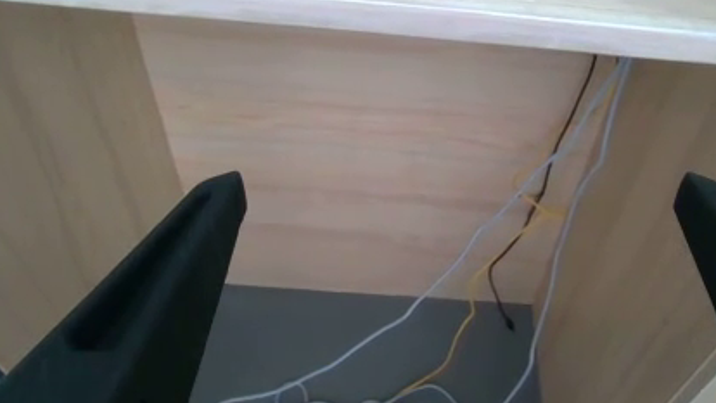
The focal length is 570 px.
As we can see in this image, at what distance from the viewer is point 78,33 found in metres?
0.787

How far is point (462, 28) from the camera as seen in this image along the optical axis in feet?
1.050

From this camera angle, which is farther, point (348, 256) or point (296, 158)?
point (348, 256)

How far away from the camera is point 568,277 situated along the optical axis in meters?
1.051

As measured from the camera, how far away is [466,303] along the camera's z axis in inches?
51.29

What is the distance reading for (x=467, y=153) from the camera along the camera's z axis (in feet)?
3.332

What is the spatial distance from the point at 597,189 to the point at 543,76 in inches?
8.17

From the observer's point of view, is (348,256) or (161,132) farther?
(348,256)

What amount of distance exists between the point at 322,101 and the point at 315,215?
0.273 metres

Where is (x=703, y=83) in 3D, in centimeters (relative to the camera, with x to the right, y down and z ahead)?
(39.7, -13.5, 62.9)

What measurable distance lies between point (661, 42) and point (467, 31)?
10.9 centimetres

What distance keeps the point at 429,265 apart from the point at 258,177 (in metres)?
0.405

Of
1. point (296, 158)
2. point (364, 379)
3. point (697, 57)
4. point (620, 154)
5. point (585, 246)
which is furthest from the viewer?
point (364, 379)

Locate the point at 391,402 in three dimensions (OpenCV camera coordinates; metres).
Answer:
(0.072, 0.405, 1.162)

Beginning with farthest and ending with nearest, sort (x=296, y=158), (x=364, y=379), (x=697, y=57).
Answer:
(x=364, y=379), (x=296, y=158), (x=697, y=57)

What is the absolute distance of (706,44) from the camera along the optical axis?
307 mm

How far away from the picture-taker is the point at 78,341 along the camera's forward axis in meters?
0.089

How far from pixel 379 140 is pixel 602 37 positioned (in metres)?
0.714

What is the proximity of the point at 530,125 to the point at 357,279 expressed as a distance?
53.9 centimetres

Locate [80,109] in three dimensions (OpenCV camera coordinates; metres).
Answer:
(-0.356, -0.118, 0.804)

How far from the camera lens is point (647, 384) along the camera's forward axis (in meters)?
0.708

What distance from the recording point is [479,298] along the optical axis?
1301 millimetres

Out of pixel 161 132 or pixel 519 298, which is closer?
pixel 161 132
